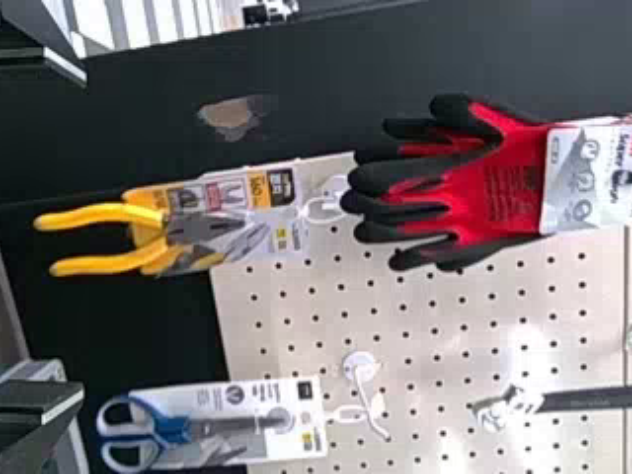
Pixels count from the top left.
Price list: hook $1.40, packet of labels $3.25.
How far does the scissors seen at <194, 431> sit from the gloves seen at <471, 182> in cm? Return JSON.

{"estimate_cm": 30.9}

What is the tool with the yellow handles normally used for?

Pliers like these are normally used for gripping, bending or cutting things such as wire.

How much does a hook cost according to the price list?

A hook costs $1.40.

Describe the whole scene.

Several items hang in front of a pale board full of small holes, with a black surface beside it. They include yellow-handled pliers, blue-handled scissors, red and black gloves, and a metal tool with a dark handle. White hooks are attached to the board, and the view appears turned on its side.

depth of the scissors seen at <194, 431>
Give it in cm. Return JSON.

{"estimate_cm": 37.1}

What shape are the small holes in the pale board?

Small and round.

how far is the pliers seen at <164, 237> from the surface at <220, 54> in real life
Give it in cm. Return JSON.

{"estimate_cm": 22.0}

